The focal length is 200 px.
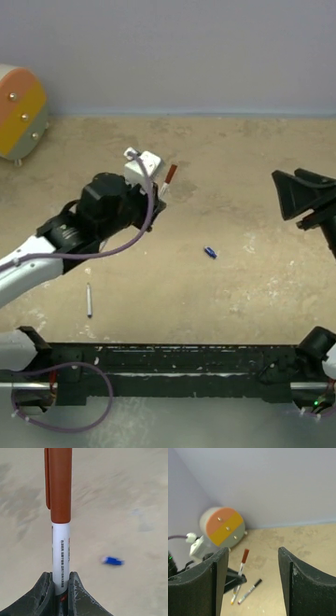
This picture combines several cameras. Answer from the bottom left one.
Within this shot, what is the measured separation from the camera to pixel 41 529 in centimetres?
38.2

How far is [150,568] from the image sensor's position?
391 millimetres

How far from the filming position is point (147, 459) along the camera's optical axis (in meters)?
0.491

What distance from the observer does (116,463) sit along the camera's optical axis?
473mm

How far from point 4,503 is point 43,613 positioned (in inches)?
13.99

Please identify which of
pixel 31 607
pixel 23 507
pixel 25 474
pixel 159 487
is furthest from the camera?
pixel 159 487

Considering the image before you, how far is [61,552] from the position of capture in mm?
111

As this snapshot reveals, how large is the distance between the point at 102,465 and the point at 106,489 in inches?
2.51

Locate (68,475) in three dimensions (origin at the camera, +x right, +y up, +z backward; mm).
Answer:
(-8, 28, -101)

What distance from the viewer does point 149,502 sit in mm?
448

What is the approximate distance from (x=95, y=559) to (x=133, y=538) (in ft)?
0.298

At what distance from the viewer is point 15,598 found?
329 millimetres

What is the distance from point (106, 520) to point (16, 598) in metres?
0.226

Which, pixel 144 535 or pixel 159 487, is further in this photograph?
pixel 159 487

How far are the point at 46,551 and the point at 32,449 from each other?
236 millimetres

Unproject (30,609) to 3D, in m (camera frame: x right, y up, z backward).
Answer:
(-0.022, -0.031, -0.078)

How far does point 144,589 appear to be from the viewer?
1.225 feet

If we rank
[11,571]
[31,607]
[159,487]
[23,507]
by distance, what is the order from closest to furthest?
[31,607]
[11,571]
[23,507]
[159,487]

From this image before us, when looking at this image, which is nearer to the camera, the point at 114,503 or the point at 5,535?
the point at 5,535

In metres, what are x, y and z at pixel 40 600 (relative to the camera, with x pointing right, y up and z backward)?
(-0.020, -0.031, -0.089)

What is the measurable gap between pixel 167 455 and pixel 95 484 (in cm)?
20.6

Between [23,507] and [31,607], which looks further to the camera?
[23,507]

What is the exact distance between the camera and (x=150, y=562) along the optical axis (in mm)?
395
